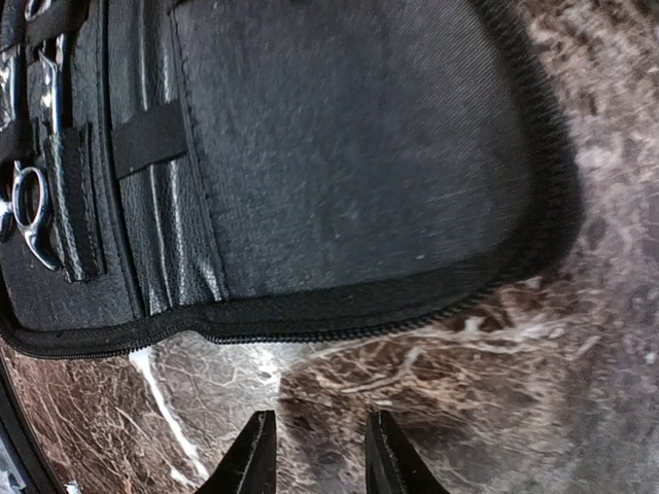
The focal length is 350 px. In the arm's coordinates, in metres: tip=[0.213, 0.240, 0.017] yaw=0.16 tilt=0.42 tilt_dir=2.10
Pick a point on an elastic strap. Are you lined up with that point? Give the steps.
Elastic strap: at (151, 138)
Where the gripper would land: (324, 416)
Gap right in the picture ≈ -0.051 m
Gap up in the picture ≈ 0.085 m
Picture right, in the arm's axes = (cos(yaw), sin(yaw)) = (cos(0.16), sin(0.16)) = (0.987, 0.159)
Picture up, in the arm's axes = (-sin(yaw), cos(yaw)) = (-0.159, 0.987)
Move = gap right × picture right + gap up × picture up = -0.051 × (0.987, 0.159) + 0.085 × (-0.159, 0.987) = (-0.064, 0.076) m
Target = tip + move = (0.213, 0.240) + (-0.064, 0.076) = (0.149, 0.316) m
Length of the move = √((-0.064)² + 0.076²) = 0.099 m
Lined up (within 0.02 m)? 0.099 ≥ 0.02, so no
